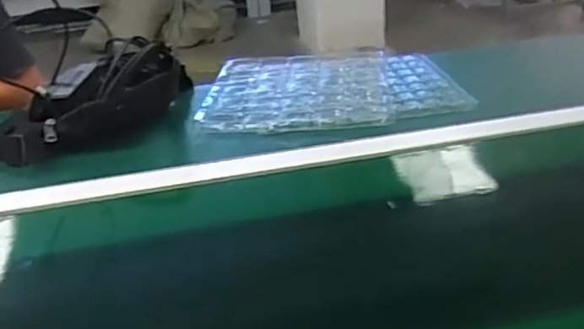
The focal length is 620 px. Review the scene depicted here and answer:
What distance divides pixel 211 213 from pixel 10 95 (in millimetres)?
415

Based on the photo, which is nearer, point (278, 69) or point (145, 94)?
point (145, 94)

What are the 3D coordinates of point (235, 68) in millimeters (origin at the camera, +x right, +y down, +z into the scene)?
(-97, -163, 1051)

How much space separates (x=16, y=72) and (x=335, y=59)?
0.575m

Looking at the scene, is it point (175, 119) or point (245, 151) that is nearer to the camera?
point (245, 151)

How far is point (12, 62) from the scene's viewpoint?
3.697ft

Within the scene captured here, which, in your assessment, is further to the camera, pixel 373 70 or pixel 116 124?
pixel 373 70

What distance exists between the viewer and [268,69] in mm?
1027

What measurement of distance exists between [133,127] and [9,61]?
15.97 inches

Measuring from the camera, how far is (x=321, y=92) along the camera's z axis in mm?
920

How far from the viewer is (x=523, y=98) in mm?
1823

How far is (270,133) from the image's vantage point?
82.5 centimetres

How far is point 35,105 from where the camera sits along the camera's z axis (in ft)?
2.796

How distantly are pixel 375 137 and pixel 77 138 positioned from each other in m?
0.394

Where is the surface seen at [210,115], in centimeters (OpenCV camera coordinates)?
(-11.3, -6.9, 86.0)

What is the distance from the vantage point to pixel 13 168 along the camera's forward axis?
31.29 inches

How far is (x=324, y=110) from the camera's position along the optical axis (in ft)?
2.796

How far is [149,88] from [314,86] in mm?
247

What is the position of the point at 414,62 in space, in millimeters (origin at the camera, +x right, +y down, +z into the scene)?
(206, -172, 1039)

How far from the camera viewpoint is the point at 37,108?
0.841 metres

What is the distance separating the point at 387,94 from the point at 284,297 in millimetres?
560
